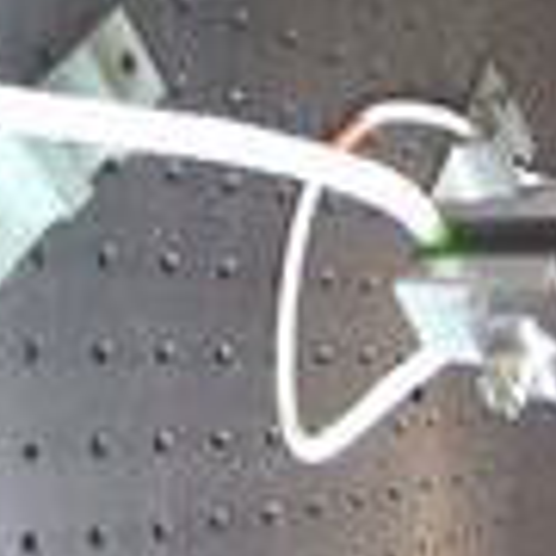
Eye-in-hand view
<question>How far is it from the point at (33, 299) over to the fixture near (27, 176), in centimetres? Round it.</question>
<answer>about 3 cm</answer>
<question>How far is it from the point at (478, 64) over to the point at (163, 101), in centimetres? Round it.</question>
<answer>about 19 cm</answer>
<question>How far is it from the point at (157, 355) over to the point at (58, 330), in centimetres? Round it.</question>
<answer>about 4 cm</answer>
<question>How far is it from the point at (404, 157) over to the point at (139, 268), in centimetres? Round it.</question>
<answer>about 14 cm</answer>
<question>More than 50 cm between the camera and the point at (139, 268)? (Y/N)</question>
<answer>N</answer>
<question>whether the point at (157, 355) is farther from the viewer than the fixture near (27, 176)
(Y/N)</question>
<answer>Y</answer>
